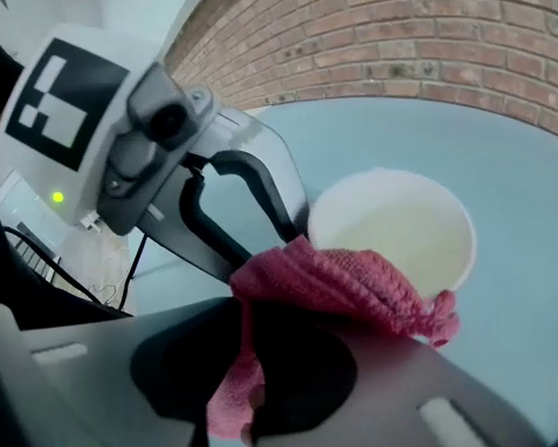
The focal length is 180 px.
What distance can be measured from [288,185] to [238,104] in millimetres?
1109

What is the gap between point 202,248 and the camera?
0.352 feet

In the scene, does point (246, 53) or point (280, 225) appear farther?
point (246, 53)

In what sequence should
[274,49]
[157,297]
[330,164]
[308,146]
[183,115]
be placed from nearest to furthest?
[183,115]
[157,297]
[330,164]
[308,146]
[274,49]

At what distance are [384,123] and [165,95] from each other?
1.420 ft

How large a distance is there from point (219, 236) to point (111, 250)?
10.975 ft

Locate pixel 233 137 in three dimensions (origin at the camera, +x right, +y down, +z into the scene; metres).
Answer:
(-0.028, -0.055, 0.102)

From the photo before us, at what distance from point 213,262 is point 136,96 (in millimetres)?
110

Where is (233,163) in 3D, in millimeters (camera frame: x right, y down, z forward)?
(-29, -40, 109)

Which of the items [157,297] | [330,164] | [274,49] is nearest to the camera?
[157,297]

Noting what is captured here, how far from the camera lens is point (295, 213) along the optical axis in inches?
4.50

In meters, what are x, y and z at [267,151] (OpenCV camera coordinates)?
(-0.007, -0.045, 0.106)

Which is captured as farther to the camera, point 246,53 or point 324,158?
point 246,53

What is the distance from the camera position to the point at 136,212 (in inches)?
3.69

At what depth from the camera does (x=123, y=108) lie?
61 mm

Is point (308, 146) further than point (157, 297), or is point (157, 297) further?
point (308, 146)

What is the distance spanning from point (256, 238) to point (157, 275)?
0.558 feet

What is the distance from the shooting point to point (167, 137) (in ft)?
0.272

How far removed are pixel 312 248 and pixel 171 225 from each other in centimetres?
8.8

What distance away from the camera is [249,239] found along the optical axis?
22.7 cm

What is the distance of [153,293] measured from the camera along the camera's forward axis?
20.9 centimetres

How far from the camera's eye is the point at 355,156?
28.7cm

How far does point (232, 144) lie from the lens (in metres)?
0.102
